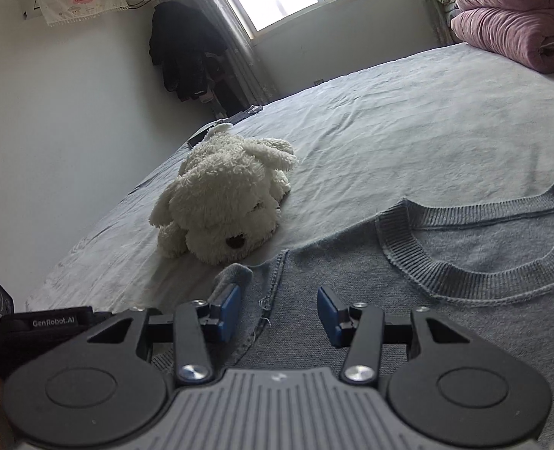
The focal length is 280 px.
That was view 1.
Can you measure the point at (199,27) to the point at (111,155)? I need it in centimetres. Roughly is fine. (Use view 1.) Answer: approximately 118 cm
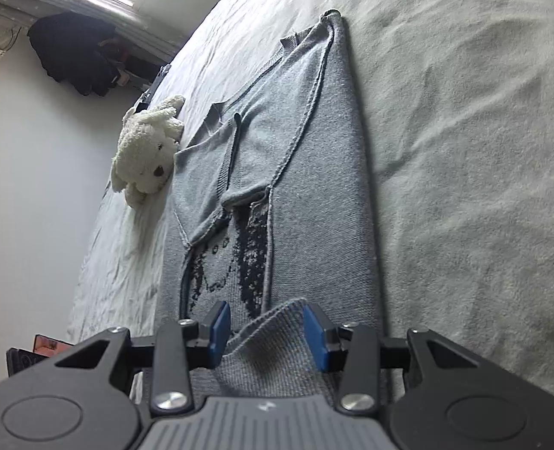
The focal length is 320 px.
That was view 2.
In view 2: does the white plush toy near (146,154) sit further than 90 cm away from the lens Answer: no
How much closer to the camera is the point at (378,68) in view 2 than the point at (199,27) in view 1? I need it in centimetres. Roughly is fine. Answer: 148 cm
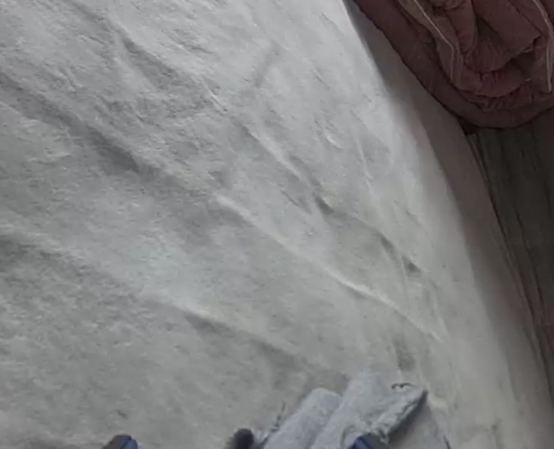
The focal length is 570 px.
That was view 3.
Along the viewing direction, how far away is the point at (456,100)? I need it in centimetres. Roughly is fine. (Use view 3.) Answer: approximately 90 cm
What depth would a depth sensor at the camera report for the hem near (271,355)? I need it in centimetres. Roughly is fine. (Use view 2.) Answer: approximately 17 cm
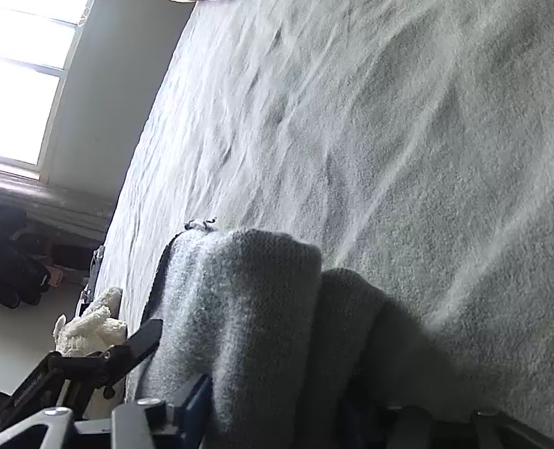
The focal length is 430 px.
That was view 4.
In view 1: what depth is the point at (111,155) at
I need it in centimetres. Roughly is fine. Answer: approximately 150 cm
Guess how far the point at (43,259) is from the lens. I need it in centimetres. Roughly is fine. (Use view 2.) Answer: approximately 153 cm
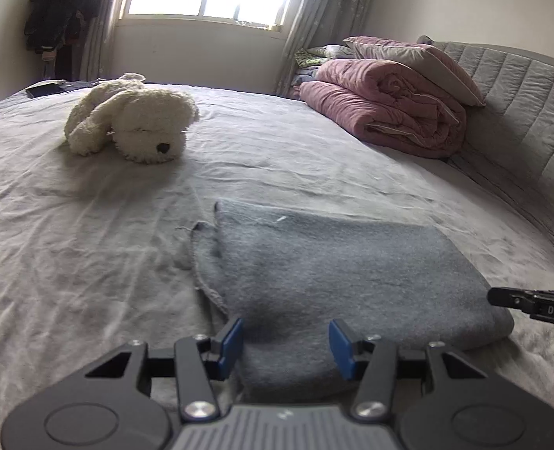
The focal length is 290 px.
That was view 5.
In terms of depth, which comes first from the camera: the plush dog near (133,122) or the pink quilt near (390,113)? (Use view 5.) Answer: the plush dog
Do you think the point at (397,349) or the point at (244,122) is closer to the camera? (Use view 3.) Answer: the point at (244,122)
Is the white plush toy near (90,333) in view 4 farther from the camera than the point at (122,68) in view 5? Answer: no
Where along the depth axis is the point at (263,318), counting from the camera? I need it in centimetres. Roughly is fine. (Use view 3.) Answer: approximately 24 cm
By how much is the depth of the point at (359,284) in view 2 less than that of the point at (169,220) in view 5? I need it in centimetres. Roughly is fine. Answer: 12 cm
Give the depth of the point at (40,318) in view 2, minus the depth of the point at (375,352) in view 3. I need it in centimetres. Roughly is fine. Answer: 108 cm
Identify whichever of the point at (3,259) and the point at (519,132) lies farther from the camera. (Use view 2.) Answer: the point at (3,259)
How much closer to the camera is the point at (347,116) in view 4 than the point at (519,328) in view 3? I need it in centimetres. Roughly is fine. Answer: 51 cm
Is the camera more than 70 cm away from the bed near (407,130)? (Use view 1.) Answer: no
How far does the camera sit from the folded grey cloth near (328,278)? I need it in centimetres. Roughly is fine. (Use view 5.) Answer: approximately 21 cm
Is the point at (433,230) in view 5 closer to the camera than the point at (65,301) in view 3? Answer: no
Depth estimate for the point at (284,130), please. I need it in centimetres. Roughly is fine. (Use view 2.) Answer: approximately 28 cm
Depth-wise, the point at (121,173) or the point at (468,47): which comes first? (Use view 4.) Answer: the point at (468,47)
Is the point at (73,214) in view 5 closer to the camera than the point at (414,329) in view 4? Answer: no
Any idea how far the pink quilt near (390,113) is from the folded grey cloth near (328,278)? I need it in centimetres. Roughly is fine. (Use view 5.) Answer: approximately 85 cm
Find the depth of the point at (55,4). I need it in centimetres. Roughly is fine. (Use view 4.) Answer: approximately 203 cm
